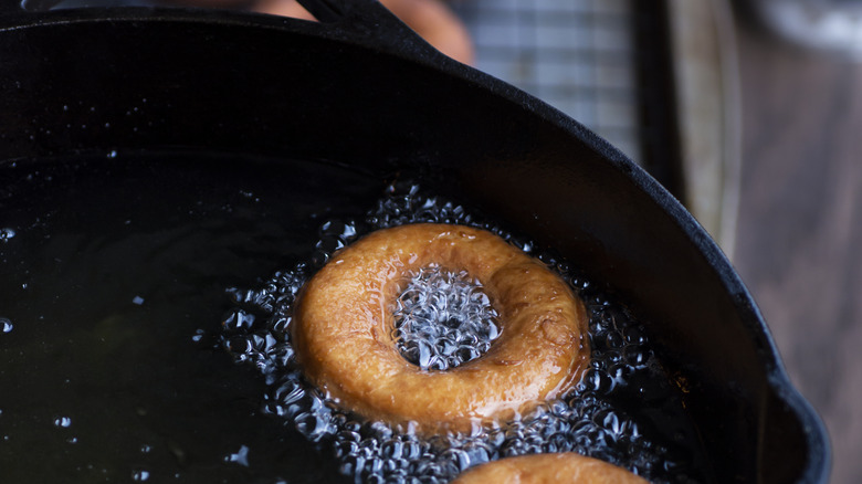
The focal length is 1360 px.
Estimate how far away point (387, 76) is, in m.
0.420
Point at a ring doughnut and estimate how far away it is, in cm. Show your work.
Pixel: (466, 387)
Opposite edges: (294, 323), (586, 338)
Size in pixels = sqrt((586 - 294)**2 + (338 - 323)**2) = 292 px
True size ~ 8.5 cm
Depth = focal length * true size / size in pixels = 1360 * 8.5 / 292 = 39.6 cm
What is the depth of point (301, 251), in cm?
42.5
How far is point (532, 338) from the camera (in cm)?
39.1
